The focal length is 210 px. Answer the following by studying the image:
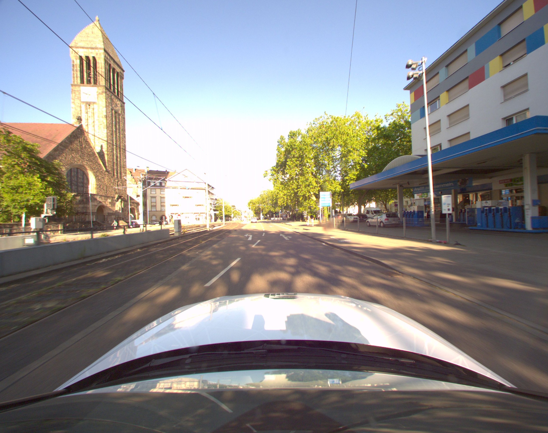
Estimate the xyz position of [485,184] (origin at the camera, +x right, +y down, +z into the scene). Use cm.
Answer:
(2004, -295, 1980)

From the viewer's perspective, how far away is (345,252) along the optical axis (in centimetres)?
850

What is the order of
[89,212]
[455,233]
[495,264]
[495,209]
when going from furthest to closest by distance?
[89,212], [495,209], [455,233], [495,264]

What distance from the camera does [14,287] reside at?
180 inches

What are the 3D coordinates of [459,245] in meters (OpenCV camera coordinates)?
(6.80, 1.13, 7.69)

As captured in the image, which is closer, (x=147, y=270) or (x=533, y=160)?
(x=147, y=270)

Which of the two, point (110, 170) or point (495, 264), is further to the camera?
point (110, 170)

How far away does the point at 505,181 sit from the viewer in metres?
18.1

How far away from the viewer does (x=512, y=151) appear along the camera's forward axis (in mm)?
11061

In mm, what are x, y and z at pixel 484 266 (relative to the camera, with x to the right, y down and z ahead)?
(5290, 1303, 5238)

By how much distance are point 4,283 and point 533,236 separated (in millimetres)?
19193

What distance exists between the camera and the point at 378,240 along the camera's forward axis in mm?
10236

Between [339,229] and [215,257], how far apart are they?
1297 cm

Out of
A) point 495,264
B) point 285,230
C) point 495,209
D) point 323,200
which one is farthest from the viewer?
point 323,200

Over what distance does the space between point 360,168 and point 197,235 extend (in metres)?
33.4

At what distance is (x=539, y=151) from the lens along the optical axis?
36.5ft

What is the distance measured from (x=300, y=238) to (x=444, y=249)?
794 centimetres

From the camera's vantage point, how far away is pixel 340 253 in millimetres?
8160

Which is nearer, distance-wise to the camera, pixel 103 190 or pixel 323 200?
pixel 323 200

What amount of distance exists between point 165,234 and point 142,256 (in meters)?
7.00

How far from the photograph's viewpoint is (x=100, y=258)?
7.61 metres

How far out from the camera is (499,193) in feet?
61.5

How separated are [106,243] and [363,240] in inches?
470
